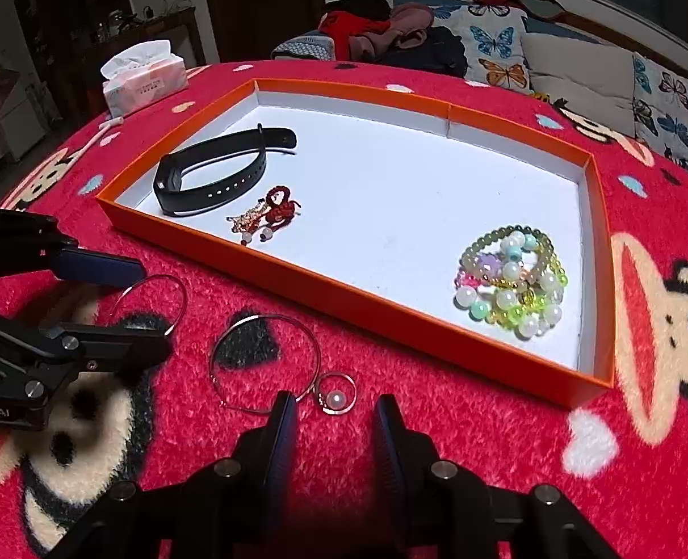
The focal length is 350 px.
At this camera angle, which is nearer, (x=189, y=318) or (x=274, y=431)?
(x=274, y=431)

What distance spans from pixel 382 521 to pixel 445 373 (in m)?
0.067

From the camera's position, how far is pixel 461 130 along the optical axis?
246mm

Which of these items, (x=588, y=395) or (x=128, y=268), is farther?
(x=128, y=268)

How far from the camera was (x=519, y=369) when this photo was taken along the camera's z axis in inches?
4.72

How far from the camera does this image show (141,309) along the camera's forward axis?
166mm

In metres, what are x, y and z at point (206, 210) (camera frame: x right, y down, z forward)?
(-0.089, -0.046, 0.212)

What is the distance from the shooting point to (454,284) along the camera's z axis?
0.547 ft

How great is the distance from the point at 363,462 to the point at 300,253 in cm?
10.9

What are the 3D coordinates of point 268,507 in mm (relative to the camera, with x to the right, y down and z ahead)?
(-17, 52, 66)

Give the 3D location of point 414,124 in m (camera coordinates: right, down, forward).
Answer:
(0.057, -0.127, 0.260)

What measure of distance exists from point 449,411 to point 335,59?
4.573 ft

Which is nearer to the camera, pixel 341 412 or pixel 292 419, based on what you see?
pixel 292 419

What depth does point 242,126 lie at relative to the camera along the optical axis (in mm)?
285

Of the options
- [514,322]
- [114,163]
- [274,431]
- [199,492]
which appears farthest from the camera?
[114,163]

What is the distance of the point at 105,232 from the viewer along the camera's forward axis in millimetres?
213

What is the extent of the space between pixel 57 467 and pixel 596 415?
25.7cm

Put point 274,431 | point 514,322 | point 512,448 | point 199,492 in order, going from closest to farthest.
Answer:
point 199,492 → point 274,431 → point 512,448 → point 514,322

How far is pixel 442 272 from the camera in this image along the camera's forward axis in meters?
0.171

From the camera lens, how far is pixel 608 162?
0.251 m

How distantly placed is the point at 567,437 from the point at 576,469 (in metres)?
0.015

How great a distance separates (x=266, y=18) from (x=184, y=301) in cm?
244.5

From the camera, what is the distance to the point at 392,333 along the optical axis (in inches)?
5.66
